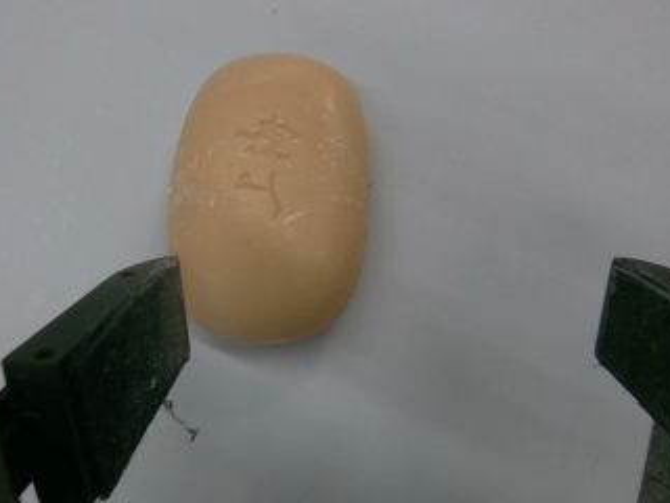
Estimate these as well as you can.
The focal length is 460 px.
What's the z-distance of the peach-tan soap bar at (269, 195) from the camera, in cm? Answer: 12.0 cm
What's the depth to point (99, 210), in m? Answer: 0.149 m
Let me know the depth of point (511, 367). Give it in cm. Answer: 13.3 cm
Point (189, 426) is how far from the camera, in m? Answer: 0.131 m
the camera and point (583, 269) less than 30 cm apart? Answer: Yes
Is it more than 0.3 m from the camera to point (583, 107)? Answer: No
